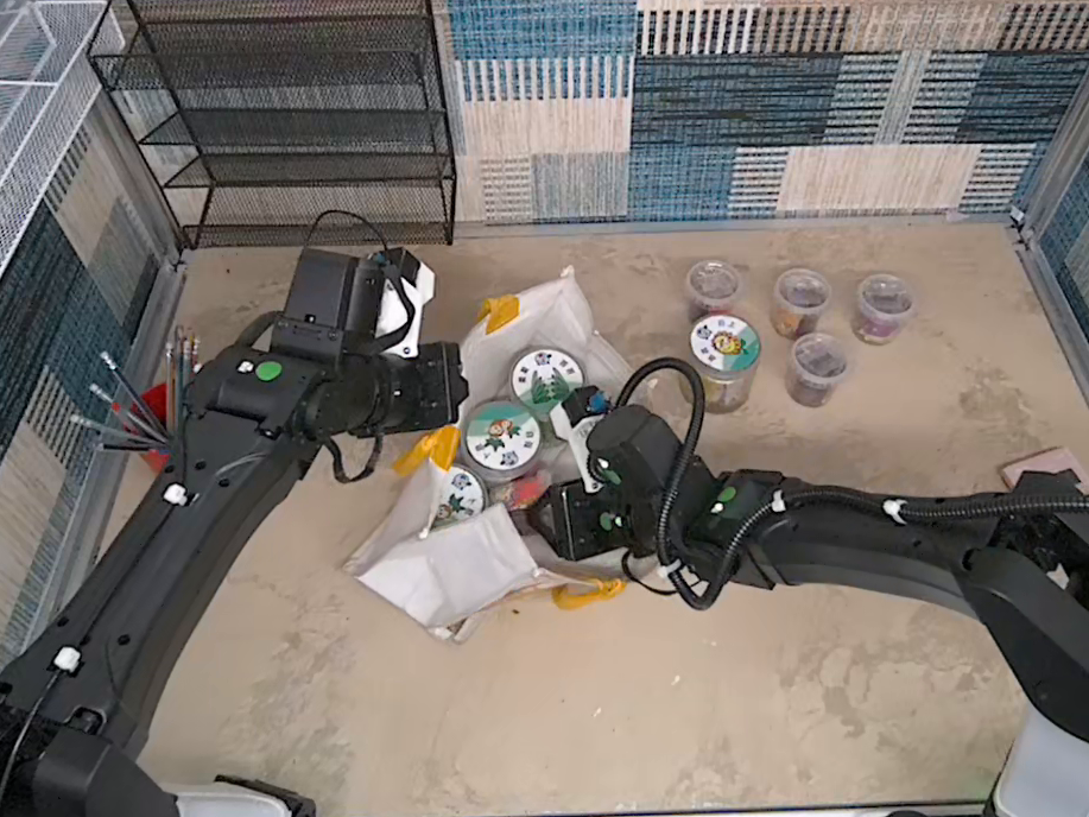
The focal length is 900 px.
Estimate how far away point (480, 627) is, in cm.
88.3
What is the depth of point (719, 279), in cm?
110.1
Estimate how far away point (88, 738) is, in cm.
39.9
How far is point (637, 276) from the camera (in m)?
1.186
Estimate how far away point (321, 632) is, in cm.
88.9
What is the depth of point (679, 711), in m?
0.843
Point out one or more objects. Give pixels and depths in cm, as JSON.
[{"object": "clear seed jar red contents", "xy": [802, 290], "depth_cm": 108.6}, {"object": "clear plastic seed jar", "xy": [716, 282], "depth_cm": 110.1}, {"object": "clear seed jar dark contents", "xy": [884, 301], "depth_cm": 107.6}, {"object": "bundle of coloured pencils", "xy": [182, 349], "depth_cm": 91.0}, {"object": "red metal pencil bucket", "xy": [156, 399], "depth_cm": 93.5}]
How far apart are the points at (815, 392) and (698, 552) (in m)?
0.410
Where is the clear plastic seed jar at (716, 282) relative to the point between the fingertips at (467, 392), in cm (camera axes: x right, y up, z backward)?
27.1, 10.9, -30.0
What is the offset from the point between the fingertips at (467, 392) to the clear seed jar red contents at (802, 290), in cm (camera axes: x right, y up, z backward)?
37.1, 9.9, -28.5
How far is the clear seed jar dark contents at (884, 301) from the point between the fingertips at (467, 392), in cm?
54.8
